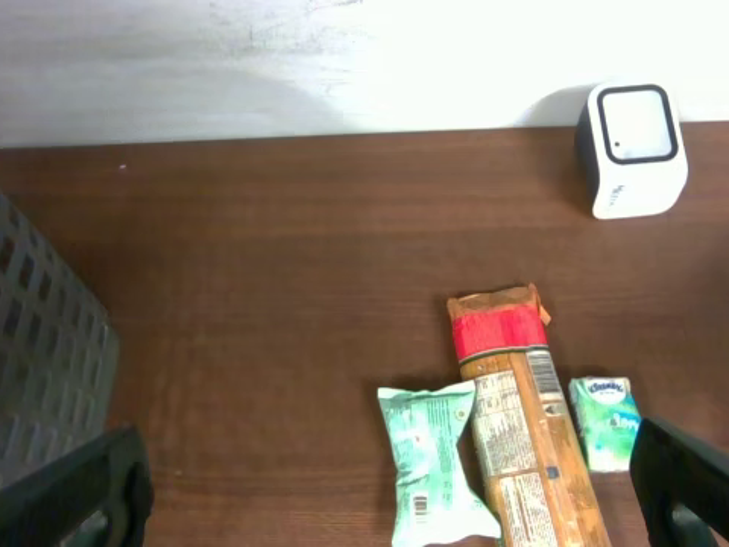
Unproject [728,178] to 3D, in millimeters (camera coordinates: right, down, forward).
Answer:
(419, -110, 539)

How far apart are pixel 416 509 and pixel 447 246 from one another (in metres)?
0.267

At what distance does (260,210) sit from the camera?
0.584m

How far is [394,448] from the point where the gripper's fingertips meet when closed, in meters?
0.333

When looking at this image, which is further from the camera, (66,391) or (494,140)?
(494,140)

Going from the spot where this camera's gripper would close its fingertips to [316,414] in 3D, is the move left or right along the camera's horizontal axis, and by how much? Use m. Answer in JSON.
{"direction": "left", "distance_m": 0.049}

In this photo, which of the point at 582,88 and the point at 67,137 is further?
the point at 67,137

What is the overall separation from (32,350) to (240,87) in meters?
0.358

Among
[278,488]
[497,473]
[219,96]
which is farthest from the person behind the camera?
[219,96]

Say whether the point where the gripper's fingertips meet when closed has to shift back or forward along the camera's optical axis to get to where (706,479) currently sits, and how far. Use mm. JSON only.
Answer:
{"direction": "back", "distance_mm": 26}

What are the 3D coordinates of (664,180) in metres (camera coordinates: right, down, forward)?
(0.304, -0.095, 0.479)

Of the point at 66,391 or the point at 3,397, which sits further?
the point at 66,391

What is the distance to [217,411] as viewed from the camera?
0.472 metres

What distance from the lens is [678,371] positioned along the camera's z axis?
1.448 feet

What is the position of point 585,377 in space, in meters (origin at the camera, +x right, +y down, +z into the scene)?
(0.194, 0.091, 0.421)

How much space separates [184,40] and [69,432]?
1.305 feet

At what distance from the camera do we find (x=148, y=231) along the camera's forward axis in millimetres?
585

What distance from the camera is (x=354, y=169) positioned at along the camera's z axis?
60.0 centimetres

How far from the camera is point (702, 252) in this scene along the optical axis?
0.497 metres

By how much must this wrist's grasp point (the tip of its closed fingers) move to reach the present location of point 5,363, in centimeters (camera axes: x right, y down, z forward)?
(-24.1, 2.5, 24.1)

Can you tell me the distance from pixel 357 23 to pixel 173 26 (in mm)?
190

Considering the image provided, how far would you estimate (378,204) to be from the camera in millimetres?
572

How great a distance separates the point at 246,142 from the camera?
64.0 centimetres

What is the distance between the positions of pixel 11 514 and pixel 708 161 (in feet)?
2.240

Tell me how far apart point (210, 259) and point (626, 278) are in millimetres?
446

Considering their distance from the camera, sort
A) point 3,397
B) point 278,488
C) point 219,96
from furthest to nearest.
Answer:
point 219,96, point 278,488, point 3,397

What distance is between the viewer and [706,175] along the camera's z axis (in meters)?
0.545
